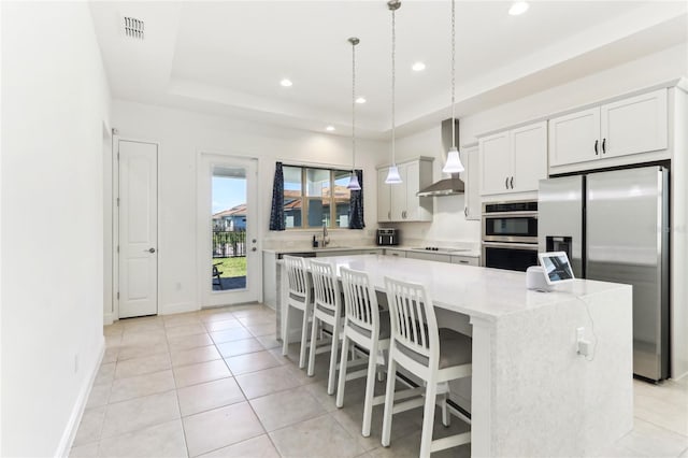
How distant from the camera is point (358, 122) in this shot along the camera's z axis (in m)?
5.94

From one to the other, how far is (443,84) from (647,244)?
2.95 m

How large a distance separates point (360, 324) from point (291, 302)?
1.17m

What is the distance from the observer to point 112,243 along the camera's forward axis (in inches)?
177

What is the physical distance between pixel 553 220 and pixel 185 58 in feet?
13.8

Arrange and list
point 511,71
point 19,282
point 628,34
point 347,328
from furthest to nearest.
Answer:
point 511,71 → point 628,34 → point 347,328 → point 19,282

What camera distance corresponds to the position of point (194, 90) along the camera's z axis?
15.0 feet

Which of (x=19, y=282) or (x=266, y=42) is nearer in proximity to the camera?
(x=19, y=282)

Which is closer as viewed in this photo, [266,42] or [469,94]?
[266,42]

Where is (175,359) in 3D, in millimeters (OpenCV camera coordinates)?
(-1577, 1224, 3299)

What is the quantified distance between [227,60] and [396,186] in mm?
3399

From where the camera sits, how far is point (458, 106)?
4.79 meters

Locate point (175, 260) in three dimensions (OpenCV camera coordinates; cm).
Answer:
(-239, 45, 499)

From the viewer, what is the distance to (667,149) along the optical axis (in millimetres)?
2746

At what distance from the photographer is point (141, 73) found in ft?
12.5

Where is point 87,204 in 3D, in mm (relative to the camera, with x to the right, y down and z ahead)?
(-1996, -188, 2740)

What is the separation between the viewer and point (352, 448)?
196 centimetres

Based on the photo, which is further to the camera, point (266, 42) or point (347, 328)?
point (266, 42)

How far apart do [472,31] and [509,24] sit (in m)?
0.32

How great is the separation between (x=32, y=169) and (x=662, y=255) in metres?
4.04

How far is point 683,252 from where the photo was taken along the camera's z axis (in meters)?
2.85

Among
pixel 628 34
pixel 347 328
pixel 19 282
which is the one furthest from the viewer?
pixel 628 34

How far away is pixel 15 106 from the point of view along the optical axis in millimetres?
1329
